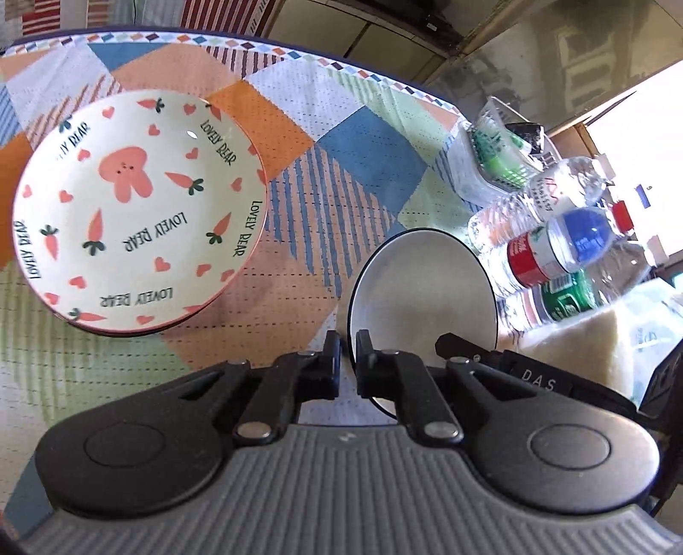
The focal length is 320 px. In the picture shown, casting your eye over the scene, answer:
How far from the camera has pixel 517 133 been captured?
1.291 ft

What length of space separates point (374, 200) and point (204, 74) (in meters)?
0.249

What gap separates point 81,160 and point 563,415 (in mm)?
315

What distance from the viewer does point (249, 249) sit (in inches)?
8.00

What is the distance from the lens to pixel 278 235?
27.3 centimetres

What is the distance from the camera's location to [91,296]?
0.158m

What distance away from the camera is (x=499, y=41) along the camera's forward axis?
2.437ft

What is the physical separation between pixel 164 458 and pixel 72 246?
0.202m

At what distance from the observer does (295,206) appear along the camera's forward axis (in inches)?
11.42

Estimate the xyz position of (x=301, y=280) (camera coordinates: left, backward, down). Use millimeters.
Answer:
(37, -267, 14)

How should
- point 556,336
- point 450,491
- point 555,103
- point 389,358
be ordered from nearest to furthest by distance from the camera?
point 450,491 < point 389,358 < point 556,336 < point 555,103

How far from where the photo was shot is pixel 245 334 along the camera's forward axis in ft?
0.753

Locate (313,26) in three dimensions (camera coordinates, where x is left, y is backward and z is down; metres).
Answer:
(0.117, -0.924, -0.864)

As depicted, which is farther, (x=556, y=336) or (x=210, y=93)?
(x=556, y=336)

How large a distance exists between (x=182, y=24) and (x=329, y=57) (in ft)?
2.752

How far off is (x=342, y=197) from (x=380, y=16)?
1047mm

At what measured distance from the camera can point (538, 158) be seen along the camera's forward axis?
0.408 m

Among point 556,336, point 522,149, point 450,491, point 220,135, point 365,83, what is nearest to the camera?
point 450,491

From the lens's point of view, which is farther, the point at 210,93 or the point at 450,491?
the point at 210,93

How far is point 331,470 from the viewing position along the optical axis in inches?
1.95

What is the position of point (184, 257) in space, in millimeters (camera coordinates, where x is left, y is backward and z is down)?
(113, -204, -4)

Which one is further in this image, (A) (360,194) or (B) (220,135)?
(A) (360,194)

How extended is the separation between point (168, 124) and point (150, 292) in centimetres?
14.5
